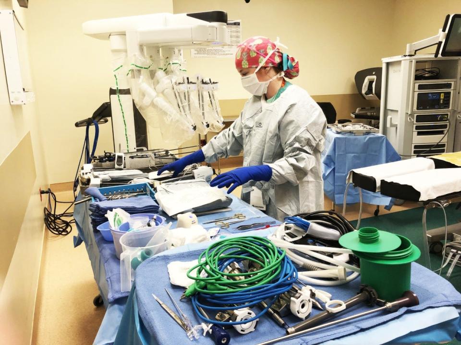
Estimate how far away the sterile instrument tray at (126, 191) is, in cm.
192.3
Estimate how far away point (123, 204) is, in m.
1.562
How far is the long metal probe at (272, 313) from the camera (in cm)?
83.0
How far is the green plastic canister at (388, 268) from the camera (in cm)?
85.1
